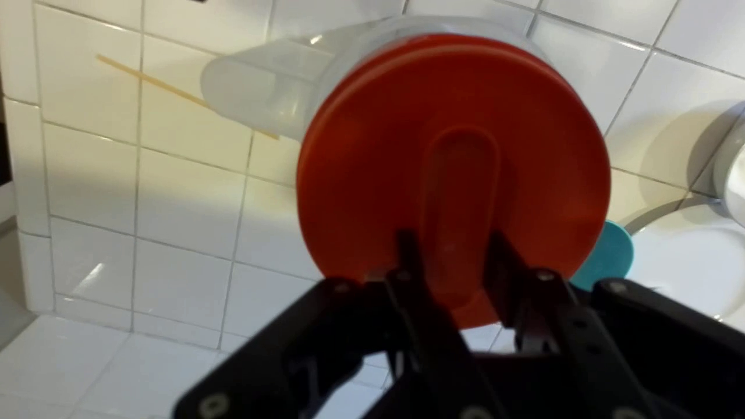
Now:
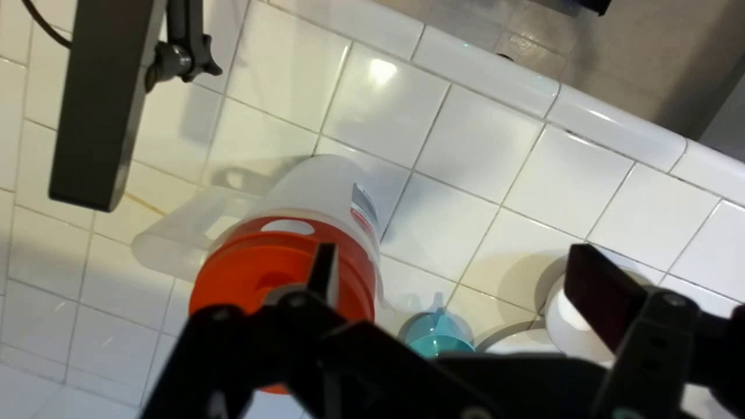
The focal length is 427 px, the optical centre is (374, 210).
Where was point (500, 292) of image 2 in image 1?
[643, 167]
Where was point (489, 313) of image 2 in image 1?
[628, 195]
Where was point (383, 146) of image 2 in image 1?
out of view
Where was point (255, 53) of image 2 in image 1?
out of view
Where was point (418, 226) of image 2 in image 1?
hidden
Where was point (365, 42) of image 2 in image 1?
out of view
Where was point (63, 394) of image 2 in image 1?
[133, 342]
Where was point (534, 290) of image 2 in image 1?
[687, 159]
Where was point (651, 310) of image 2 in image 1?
on the gripper
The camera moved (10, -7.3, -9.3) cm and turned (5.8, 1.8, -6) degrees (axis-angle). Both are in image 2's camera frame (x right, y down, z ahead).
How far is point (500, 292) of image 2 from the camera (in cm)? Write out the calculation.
Match in image 1: (643, 167)
Lens distortion: small
With the camera's turn undone = (643, 167) rotated by (-5.8, -1.8, 6) degrees = (625, 238)
Disparity in x = 625 − 500 = 125 px
Pixels from centre = 625 − 374 = 251 px
Depth = (focal length × move right − pixels from centre × move ahead) ÷ disparity = (427 × 10 − 251 × (-9.3)) ÷ 125 = (4270 − (-2334.3)) ÷ 125 = 6604.3 ÷ 125 = 52.8 cm
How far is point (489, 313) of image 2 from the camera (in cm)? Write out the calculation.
Match in image 1: (628, 195)
Lens distortion: small
With the camera's turn undone = (628, 195) rotated by (-5.8, -1.8, 6) degrees = (609, 264)
Disparity in x = 609 − 489 = 120 px
Pixels from centre = 609 − 374 = 235 px
Depth = (focal length × move right − pixels from centre × move ahead) ÷ disparity = (427 × 10 − 235 × (-9.3)) ÷ 120 = (4270 − (-2185.5)) ÷ 120 = 6455.5 ÷ 120 = 53.8 cm
